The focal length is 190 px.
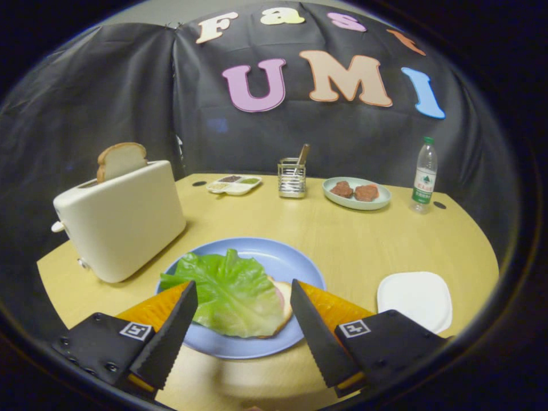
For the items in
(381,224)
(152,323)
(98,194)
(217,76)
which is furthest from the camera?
(217,76)

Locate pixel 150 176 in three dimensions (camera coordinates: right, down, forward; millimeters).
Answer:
(-200, -59, 256)

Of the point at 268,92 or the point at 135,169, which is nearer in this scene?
the point at 135,169

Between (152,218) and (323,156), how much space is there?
73.1 centimetres

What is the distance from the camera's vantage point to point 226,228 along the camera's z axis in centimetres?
40.0

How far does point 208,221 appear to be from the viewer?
427 mm

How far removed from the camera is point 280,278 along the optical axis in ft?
0.778

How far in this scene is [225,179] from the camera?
70.4cm

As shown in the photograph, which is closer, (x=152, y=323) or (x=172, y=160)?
(x=152, y=323)

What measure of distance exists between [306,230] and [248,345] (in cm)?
28.0

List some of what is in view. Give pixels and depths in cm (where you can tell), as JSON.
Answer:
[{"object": "blue plate", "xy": [277, 257], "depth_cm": 27.1}, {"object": "metal utensil holder", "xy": [292, 177], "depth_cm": 52.7}, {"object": "small divided condiment dish", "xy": [234, 184], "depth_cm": 65.2}, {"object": "water bottle", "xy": [424, 174]}, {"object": "cream toaster", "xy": [123, 222], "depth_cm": 21.2}, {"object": "white tray", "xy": [414, 299]}]

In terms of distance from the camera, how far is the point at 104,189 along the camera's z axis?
0.565 feet

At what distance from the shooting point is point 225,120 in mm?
818

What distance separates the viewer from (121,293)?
193 millimetres

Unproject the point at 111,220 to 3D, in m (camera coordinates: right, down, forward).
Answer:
(-0.226, 0.021, 0.190)

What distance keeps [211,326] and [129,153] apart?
302 millimetres

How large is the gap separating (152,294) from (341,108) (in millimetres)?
916

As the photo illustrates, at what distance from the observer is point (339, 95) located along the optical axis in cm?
63.8
